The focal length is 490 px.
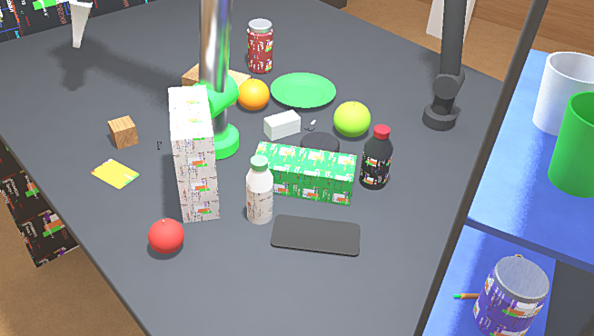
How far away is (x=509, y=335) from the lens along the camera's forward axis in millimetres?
718

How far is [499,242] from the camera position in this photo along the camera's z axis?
889 mm

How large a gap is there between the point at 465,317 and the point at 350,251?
211mm

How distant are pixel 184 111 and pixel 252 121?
1.083 feet

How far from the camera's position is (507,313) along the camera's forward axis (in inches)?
27.22

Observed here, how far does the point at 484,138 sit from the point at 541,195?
0.160 metres

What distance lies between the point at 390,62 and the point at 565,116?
0.882 m

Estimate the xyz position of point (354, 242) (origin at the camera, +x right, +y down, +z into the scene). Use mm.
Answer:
(102, 131, 880)

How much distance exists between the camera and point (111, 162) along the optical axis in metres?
1.025

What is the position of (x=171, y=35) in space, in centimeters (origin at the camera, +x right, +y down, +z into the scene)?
(-38.1, -40.0, 147.4)

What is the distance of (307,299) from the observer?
796 mm

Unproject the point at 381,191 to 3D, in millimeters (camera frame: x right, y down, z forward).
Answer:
(169, 46, 995)

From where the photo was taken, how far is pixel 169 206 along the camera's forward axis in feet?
3.074

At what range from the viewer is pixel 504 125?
2.268 ft

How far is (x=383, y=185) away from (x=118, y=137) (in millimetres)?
566

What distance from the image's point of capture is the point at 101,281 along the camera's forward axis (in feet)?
6.146

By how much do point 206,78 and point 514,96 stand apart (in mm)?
540

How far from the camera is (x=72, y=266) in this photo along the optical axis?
1.918 metres
